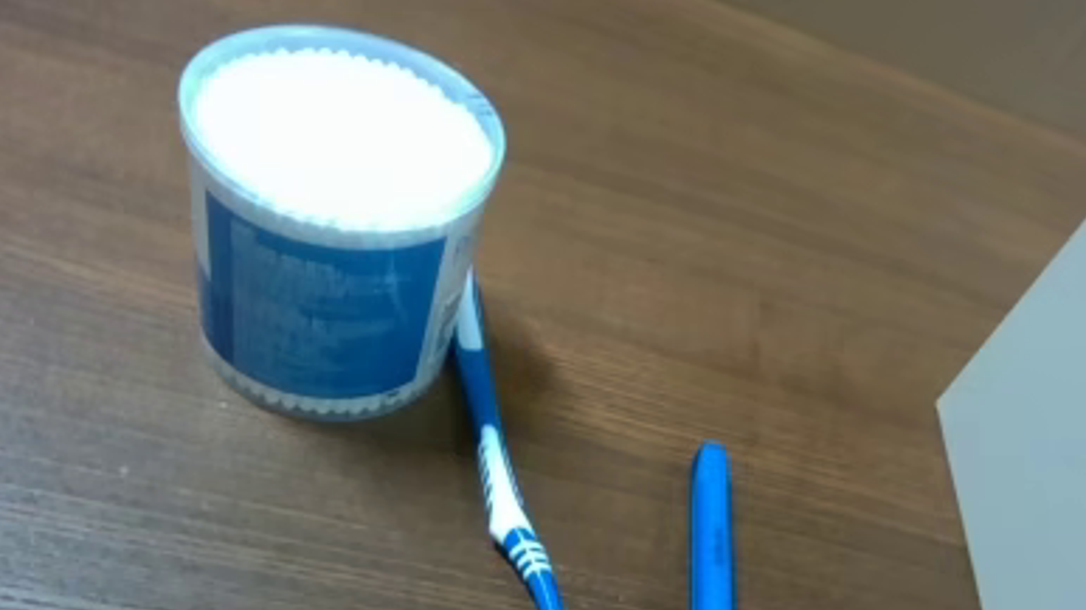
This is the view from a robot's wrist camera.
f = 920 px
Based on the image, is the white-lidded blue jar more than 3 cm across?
Yes

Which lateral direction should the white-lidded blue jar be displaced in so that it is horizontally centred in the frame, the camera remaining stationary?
right

